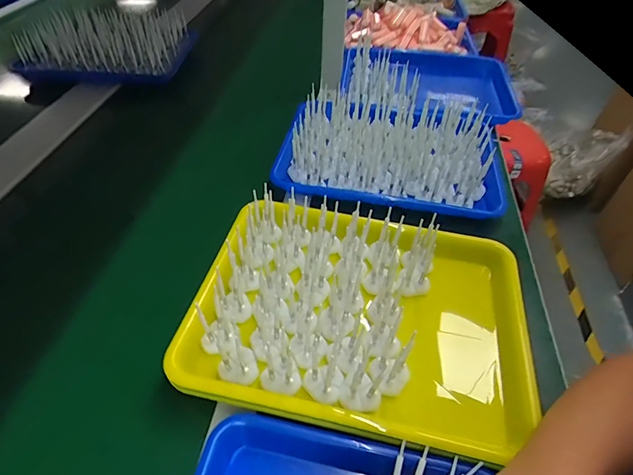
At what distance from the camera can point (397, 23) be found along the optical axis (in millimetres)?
965

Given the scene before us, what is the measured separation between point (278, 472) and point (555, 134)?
1.501 metres

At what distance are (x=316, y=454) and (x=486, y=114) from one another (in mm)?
586

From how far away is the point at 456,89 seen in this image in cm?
89.5

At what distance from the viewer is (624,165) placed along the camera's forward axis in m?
1.290

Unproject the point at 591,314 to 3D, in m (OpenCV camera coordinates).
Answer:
(0.870, 0.242, 1.265)

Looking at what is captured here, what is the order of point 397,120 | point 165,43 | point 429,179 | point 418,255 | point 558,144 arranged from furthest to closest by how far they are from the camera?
point 558,144 > point 165,43 > point 397,120 > point 429,179 > point 418,255

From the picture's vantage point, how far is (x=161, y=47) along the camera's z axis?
828 millimetres

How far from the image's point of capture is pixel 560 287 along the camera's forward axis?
1308 mm

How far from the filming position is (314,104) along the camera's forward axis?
66.2 centimetres

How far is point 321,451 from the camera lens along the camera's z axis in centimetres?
33.7

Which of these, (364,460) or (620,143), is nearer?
(364,460)

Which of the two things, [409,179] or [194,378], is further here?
[409,179]

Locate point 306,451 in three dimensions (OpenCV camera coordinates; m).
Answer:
(-0.009, 0.183, 0.342)

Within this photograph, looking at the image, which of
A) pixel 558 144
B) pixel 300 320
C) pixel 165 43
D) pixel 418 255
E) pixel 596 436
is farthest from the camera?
pixel 558 144

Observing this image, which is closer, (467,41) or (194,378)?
(194,378)

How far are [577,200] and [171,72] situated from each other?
1.421m

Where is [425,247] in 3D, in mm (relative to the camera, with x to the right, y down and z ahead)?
(133, 12, 487)

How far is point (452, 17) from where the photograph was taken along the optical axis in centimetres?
111.6

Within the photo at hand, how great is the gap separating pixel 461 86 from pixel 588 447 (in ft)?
2.531

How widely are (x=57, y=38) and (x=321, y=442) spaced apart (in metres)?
0.937

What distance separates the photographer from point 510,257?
1.541 ft

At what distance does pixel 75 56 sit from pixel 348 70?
21.79 inches
